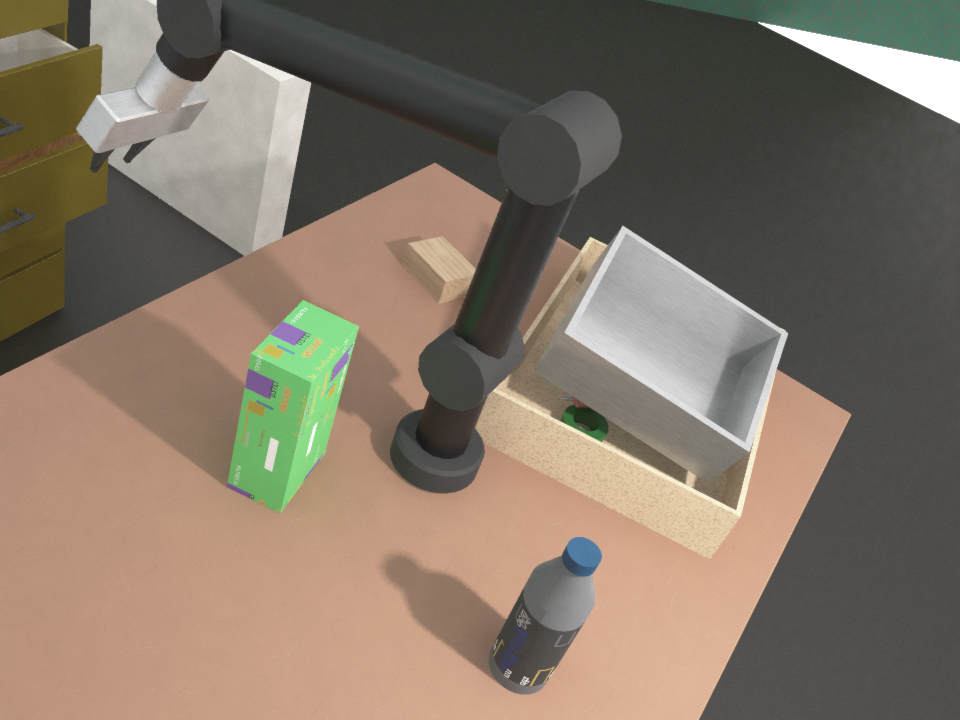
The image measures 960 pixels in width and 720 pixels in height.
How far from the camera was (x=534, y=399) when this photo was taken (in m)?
1.164

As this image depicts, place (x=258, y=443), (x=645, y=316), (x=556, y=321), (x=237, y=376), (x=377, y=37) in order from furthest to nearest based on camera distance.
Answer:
(x=377, y=37) > (x=556, y=321) > (x=645, y=316) > (x=237, y=376) > (x=258, y=443)

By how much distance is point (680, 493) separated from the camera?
3.343ft

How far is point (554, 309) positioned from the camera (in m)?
1.287

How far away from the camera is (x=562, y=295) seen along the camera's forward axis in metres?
1.302

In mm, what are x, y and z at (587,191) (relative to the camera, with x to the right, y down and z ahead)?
(357, -559, 3159)

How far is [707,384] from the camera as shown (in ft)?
3.826

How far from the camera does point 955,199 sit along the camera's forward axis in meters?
4.068

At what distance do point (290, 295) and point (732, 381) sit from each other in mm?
560

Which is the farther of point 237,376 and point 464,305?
point 237,376

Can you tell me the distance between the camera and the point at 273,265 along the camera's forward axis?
3.996 ft

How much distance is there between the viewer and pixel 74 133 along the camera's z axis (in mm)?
1692

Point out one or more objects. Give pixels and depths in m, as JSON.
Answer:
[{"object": "bottle", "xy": [546, 618], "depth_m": 0.788}, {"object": "box", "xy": [290, 404], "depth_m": 0.842}]

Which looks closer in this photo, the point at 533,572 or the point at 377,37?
the point at 533,572

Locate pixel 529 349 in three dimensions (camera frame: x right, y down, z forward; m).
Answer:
(0.063, -0.013, 1.216)

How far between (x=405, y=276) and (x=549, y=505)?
15.87 inches

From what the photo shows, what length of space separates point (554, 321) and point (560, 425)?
29.5 cm

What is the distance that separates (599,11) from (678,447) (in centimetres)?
393.4
